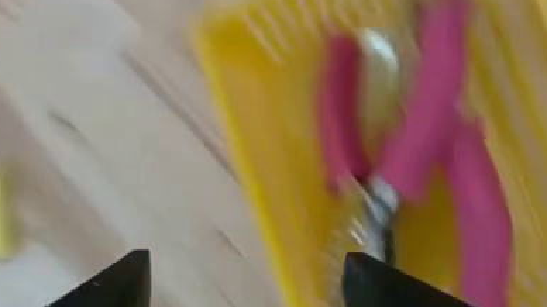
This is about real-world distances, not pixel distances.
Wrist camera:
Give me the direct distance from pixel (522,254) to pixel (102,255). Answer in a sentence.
The straight-line distance between pixel (522,254) and pixel (102,255) is 21.2cm.
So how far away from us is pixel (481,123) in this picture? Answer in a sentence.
In camera coordinates, pixel (481,123) has a depth of 19.8cm.
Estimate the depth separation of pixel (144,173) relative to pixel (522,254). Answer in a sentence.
In this image, pixel (144,173) is behind pixel (522,254) by roughly 5.9cm.
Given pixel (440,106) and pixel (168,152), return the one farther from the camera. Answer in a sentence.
As for pixel (440,106) and pixel (168,152), the farther away is pixel (168,152).
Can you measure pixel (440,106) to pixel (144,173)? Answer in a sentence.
The distance of pixel (440,106) from pixel (144,173) is about 15.6cm.
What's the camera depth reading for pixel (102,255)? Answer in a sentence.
In camera coordinates, pixel (102,255) has a depth of 25.9cm.
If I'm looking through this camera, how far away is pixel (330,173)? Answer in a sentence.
The camera's distance to pixel (330,173) comes out to 19.0cm.
